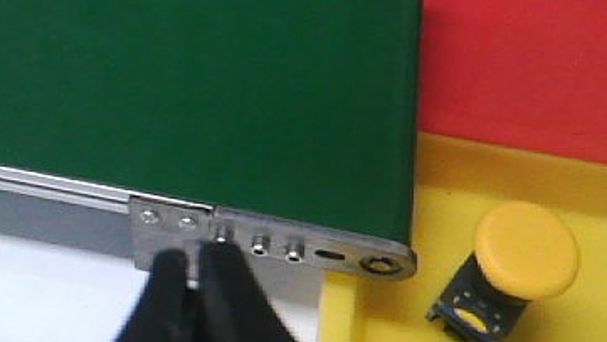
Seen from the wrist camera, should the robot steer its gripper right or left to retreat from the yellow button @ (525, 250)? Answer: left
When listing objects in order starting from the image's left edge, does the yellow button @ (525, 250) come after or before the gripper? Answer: after
